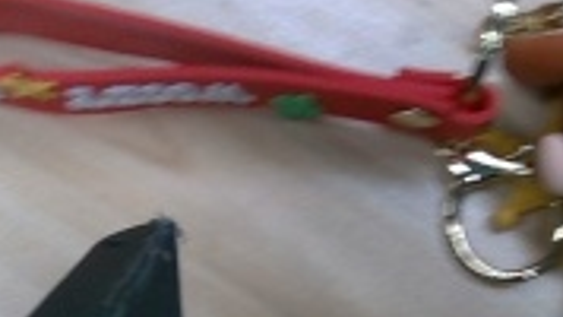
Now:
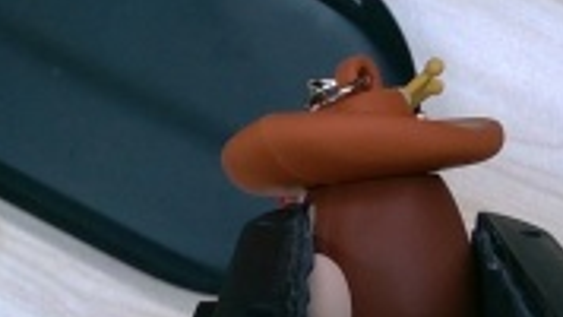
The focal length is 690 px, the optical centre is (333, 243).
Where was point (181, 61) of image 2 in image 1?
out of view
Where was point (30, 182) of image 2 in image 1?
out of view
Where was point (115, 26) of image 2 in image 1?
out of view
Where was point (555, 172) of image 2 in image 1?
out of view
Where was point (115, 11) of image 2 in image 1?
out of view
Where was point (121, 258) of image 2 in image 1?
out of view
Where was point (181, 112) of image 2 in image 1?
out of view
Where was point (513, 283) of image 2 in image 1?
on the gripper
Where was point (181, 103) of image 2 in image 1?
out of view
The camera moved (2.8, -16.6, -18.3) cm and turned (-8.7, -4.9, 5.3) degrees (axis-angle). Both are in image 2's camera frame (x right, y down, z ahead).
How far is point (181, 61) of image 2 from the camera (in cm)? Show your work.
In image 1: out of view, so can't triangulate
Depth by eye ≈ 31.0 cm
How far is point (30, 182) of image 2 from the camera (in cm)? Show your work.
In image 1: out of view, so can't triangulate
Depth by eye ≈ 31.2 cm
